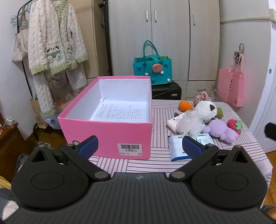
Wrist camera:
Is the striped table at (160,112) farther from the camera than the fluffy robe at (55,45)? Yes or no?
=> no
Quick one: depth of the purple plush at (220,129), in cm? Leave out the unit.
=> 31.5
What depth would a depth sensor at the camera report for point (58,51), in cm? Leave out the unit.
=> 72.5
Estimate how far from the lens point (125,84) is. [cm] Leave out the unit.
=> 48.9
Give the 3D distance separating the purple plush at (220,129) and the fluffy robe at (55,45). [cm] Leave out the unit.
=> 102.5
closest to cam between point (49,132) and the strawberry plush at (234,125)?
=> strawberry plush at (234,125)
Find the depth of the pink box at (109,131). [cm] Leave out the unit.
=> 24.7
